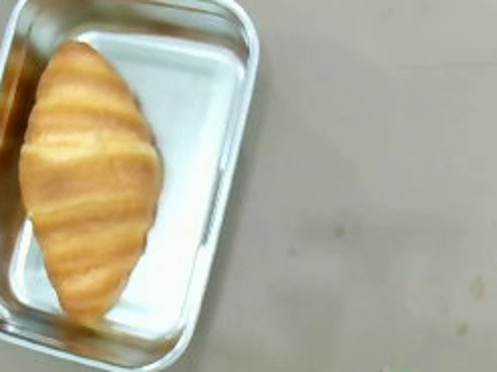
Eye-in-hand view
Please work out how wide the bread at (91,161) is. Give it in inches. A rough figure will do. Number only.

3

